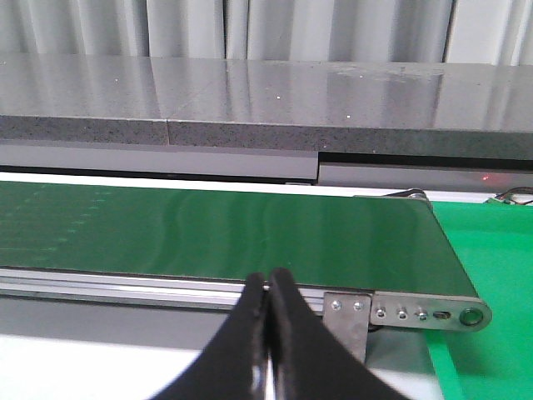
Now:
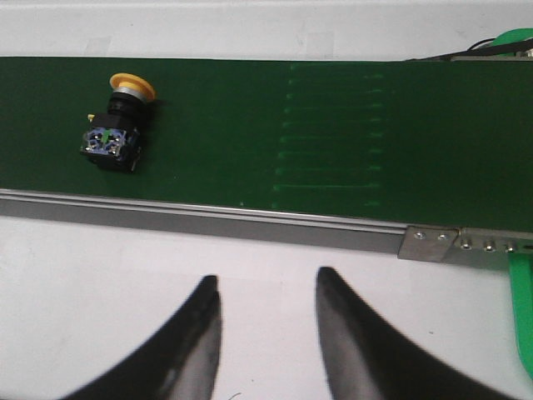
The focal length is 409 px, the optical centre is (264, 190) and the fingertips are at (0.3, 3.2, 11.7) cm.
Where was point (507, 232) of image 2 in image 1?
[414, 294]
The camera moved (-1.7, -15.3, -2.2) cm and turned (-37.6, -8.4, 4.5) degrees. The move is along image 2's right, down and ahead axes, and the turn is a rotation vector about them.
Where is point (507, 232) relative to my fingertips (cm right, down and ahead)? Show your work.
Match in image 1: (414, 294)
Lens distortion: small
Without the rotation = (414, 294) rotated by (37.6, 8.4, -4.5) degrees = (499, -7)
Shift in y = -7 - 232 = -239 px
Pixels from centre = -7 - 190 = -197 px
Depth = (focal length * move down - pixels from centre * move ahead) / shift = (409 * (-15.3) - (-197) * (-2.2)) / (-239) = (-6257.7 - 433.4) / (-239) = -6691.1 / (-239) = 28.0 cm
Right of the camera = (x - centre x) * depth / focal length = (507 - 264) * 28.0 / 409 = 16.6 cm
Down from the camera = (y - centre y) * depth / focal length = (232 - 190) * 28.0 / 409 = 2.9 cm
From the fingertips = (right, down, depth) - fingertips = (16.6, 2.9, 28.0) - (0.3, 3.2, 11.7) = (16.3, -0.3, 16.3) cm
Is that point where the fingertips would close? no
